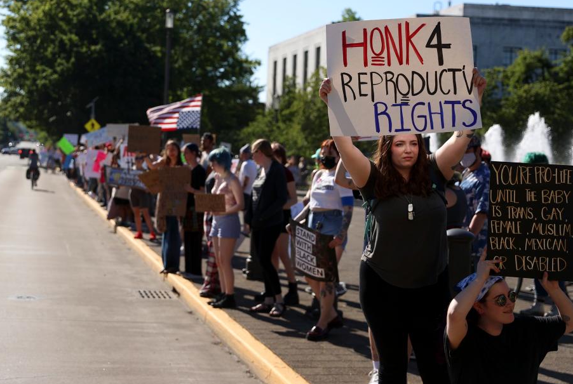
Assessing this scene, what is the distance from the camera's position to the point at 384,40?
15.9 ft

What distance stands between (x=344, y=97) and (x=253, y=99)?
7295 cm

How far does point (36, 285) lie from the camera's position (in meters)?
11.3

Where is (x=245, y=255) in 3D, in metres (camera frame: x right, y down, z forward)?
(-0.69, 1.06, 14.91)

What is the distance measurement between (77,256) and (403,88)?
11153 mm

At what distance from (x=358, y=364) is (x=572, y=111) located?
47.4 m

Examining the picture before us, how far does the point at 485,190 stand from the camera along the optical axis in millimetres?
8444

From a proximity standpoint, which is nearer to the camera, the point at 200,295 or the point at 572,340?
the point at 572,340

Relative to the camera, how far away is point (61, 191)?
39488 millimetres

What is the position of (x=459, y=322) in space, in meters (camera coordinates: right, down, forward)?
(0.76, 0.57, 3.93)

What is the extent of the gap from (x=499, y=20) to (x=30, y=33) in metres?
33.6

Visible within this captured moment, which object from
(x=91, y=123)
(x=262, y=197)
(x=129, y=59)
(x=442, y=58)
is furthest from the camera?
(x=129, y=59)

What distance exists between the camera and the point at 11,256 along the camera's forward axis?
1430 cm

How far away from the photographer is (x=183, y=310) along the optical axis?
10.3 metres

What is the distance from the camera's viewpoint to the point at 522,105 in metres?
51.4

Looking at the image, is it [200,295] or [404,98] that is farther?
[200,295]

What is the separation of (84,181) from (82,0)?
23.6 m

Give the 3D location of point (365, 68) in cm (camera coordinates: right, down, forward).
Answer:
(42, -66, 477)

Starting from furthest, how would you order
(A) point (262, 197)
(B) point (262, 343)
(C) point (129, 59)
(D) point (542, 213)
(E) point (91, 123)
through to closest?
(C) point (129, 59), (E) point (91, 123), (A) point (262, 197), (B) point (262, 343), (D) point (542, 213)

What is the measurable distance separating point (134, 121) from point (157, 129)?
42.6 m

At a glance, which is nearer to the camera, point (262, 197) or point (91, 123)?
point (262, 197)

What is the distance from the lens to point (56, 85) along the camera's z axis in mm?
55038

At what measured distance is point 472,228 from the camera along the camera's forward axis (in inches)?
328
